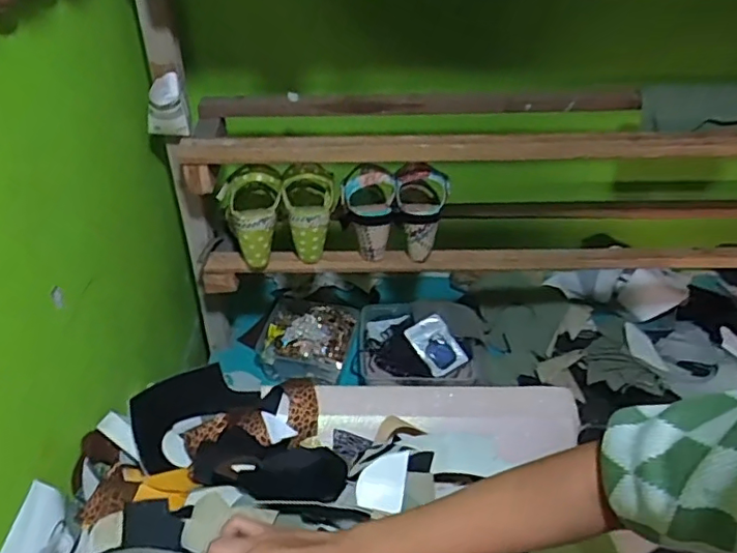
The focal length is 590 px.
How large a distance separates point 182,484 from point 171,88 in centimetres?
51.5

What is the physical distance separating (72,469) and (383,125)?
71.9 centimetres

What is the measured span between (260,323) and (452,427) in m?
0.507

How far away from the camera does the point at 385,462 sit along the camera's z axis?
0.645m

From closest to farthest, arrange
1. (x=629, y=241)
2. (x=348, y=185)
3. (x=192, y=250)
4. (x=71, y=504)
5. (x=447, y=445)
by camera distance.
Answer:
1. (x=71, y=504)
2. (x=447, y=445)
3. (x=348, y=185)
4. (x=192, y=250)
5. (x=629, y=241)

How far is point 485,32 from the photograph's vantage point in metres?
1.035

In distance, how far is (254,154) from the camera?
82.0 cm

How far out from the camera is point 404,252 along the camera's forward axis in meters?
0.923

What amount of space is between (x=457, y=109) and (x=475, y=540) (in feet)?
2.229

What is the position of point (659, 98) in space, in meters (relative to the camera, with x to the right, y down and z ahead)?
(0.443, -0.271, 0.932)

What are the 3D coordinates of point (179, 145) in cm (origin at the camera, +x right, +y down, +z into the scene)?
(-26.4, -18.3, 81.4)

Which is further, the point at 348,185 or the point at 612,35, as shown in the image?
the point at 612,35

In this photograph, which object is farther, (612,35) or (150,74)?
(612,35)

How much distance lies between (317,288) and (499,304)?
14.96 inches

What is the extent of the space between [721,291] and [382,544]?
3.437 ft

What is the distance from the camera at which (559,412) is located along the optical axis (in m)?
0.839

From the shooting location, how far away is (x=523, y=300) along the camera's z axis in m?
1.150

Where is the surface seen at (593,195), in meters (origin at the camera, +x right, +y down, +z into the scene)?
(0.443, -0.161, 1.200)

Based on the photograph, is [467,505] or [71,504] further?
[71,504]

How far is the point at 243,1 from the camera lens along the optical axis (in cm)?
98.8

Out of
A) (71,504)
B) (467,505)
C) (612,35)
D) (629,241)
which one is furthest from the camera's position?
(629,241)

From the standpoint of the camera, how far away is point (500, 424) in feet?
2.722

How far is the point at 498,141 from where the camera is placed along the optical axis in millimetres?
825
